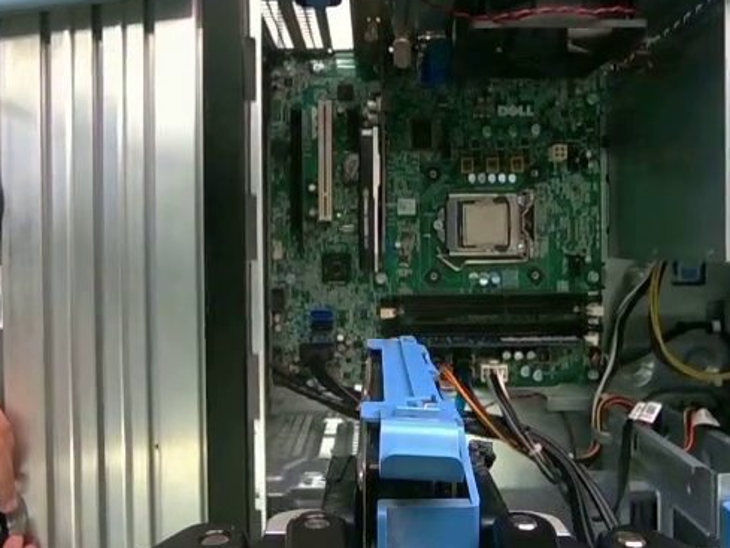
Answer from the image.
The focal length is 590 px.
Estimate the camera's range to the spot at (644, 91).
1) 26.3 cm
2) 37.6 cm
2

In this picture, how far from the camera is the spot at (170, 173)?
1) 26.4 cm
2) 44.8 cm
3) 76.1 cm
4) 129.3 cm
2

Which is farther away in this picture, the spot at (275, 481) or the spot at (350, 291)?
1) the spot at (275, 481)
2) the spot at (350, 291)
2

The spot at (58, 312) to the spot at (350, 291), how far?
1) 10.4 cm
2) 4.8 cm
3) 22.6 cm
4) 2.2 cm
3

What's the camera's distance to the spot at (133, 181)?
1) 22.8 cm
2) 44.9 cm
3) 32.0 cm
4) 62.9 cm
2

